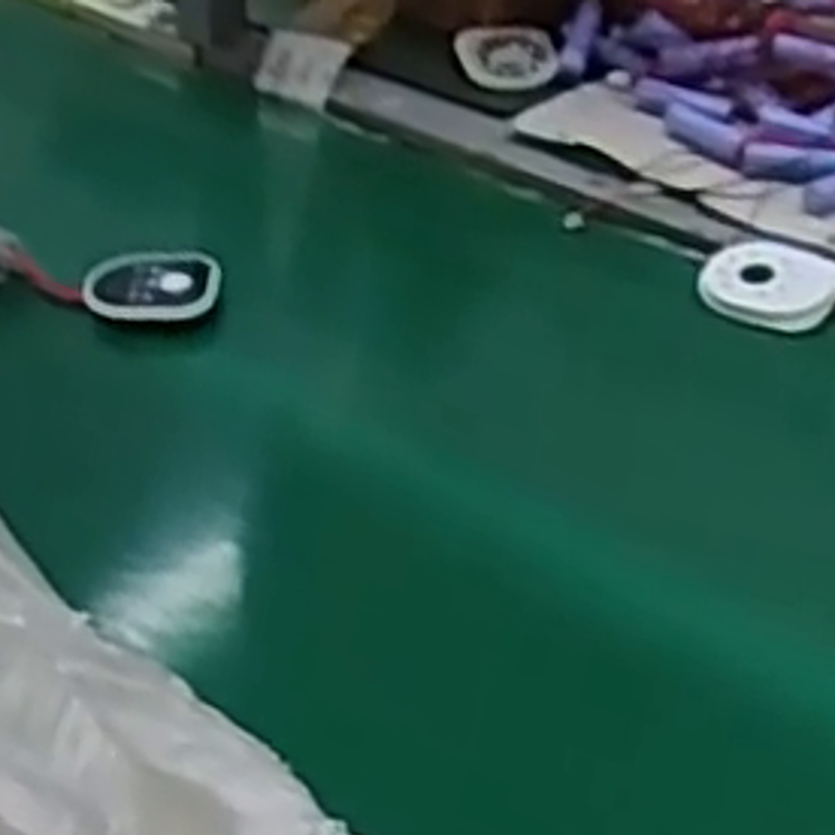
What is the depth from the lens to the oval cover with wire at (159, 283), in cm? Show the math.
Edge pixels: (81, 287), (221, 287)
Physical span parallel to the image plane ≈ 6.3 cm
Span in the image = 221 − 81 = 140 px
Focal length ≈ 1890 px
Distance from the camera = focal length × physical span ÷ span in the image = 1890 × 6.3 ÷ 140 = 85.0 cm
